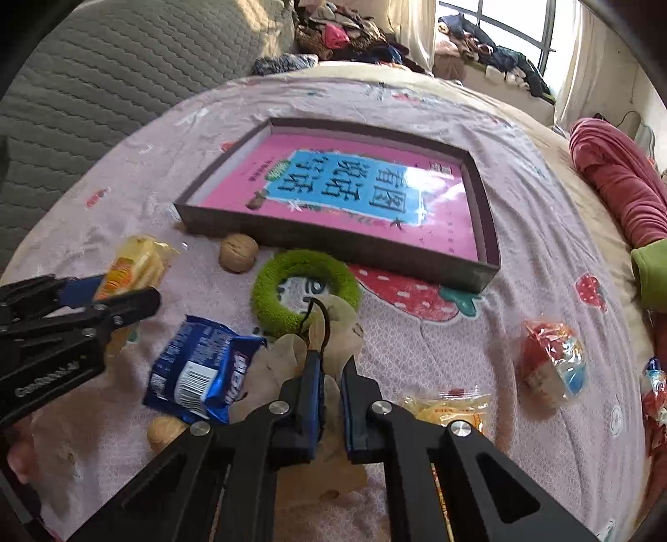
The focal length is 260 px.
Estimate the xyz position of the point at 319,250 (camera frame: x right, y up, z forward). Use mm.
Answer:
(-10, 34, 207)

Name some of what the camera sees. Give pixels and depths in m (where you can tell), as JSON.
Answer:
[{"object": "blue snack packet", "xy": [199, 371], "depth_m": 0.127}, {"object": "green ring", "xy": [304, 287]}, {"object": "walnut", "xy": [238, 252], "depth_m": 0.195}, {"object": "red-wrapped snack", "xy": [550, 363]}, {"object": "beige cloth scrunchie", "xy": [334, 329], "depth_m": 0.122}]

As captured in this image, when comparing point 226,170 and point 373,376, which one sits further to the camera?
point 226,170

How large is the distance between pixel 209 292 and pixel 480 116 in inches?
30.61

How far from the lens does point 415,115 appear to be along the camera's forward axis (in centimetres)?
40.0

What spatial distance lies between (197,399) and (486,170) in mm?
436

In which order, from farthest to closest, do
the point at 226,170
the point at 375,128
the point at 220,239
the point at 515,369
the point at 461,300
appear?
the point at 375,128 → the point at 226,170 → the point at 220,239 → the point at 461,300 → the point at 515,369

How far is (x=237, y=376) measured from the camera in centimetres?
14.0

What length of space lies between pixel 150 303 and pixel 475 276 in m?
0.230

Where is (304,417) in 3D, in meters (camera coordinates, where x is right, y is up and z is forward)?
(-0.008, -0.040, 0.075)

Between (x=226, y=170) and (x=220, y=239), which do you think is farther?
(x=226, y=170)

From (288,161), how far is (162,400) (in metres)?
0.291

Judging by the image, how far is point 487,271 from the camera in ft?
0.566

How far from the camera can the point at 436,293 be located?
0.631 feet

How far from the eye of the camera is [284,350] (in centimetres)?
12.5

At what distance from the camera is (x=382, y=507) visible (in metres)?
0.100

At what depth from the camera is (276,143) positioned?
32.1 cm

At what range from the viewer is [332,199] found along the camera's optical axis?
24.8cm
